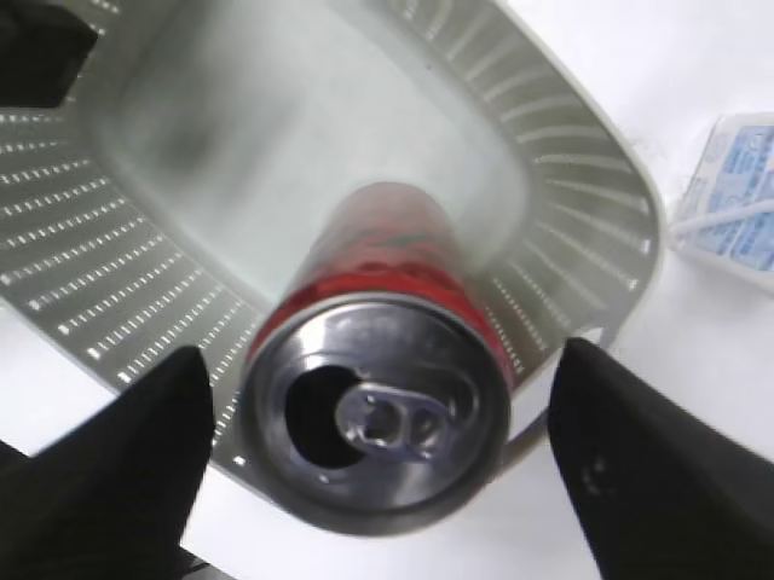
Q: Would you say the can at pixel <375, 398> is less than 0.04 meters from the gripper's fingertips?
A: yes
